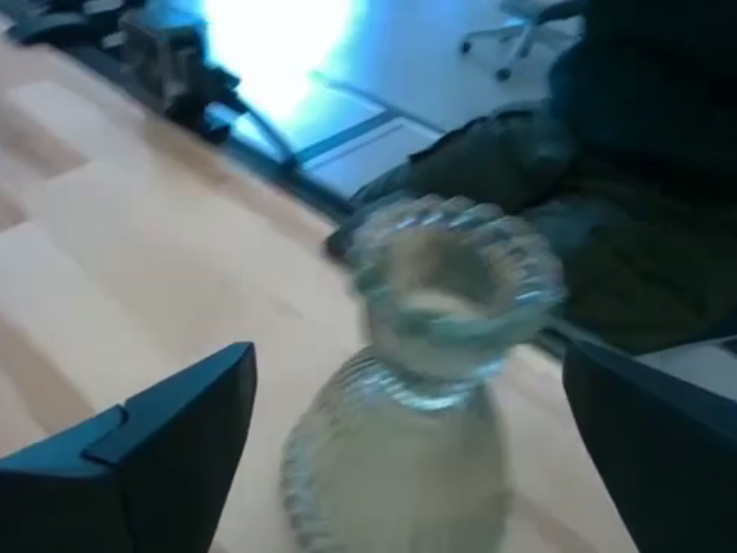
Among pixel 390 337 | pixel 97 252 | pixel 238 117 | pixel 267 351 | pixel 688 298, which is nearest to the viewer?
pixel 390 337

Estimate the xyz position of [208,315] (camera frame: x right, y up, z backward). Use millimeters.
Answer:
(-67, -16, -207)

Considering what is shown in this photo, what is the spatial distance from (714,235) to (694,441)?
64.8 centimetres

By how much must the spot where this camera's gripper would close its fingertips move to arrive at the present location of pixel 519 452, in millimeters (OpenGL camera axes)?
(43, -41, -63)

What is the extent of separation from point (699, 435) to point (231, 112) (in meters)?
0.286

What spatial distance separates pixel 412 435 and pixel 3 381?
0.152 m

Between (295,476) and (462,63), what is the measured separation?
2.531 m

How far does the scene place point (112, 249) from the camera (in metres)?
0.231

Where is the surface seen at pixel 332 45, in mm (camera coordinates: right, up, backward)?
(-179, 1142, -2460)

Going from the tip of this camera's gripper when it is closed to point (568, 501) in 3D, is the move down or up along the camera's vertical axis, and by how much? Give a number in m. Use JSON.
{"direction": "down", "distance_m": 0.053}

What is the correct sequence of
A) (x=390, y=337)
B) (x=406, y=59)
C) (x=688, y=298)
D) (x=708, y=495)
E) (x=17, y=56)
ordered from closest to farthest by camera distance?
(x=708, y=495) → (x=390, y=337) → (x=17, y=56) → (x=688, y=298) → (x=406, y=59)

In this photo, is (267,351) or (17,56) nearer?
(267,351)

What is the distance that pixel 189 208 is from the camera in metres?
0.258

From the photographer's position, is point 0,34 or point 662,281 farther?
point 662,281

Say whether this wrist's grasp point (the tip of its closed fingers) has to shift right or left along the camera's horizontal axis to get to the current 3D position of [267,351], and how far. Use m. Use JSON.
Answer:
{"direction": "left", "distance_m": 0.050}

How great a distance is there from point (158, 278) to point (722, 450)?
0.209m

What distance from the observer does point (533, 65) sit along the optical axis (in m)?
2.422

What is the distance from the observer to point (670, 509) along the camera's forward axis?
0.075 metres

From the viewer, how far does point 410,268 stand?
105mm

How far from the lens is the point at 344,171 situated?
5.426 ft

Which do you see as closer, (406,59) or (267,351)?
(267,351)

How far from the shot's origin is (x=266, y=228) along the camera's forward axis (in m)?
0.251

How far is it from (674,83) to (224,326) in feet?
1.954

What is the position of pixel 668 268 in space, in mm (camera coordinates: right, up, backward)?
(354, 10, -582)

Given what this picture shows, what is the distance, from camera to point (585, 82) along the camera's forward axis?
2.138 feet

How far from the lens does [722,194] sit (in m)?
0.588

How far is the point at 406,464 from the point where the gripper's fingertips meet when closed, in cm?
3.3
